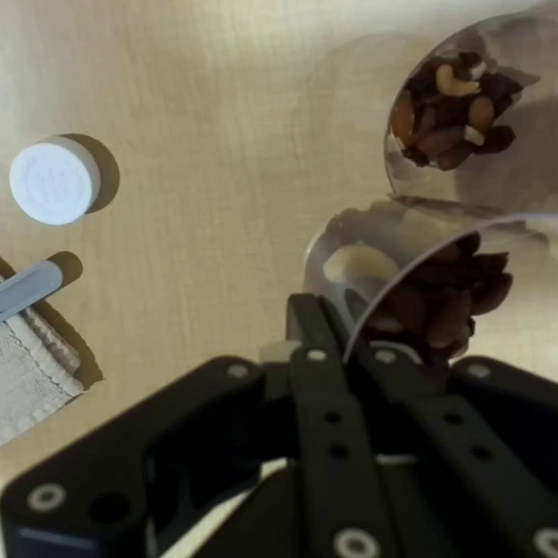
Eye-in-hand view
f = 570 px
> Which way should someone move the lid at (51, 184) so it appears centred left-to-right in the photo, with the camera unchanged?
Right
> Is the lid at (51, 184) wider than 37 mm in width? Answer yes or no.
Yes
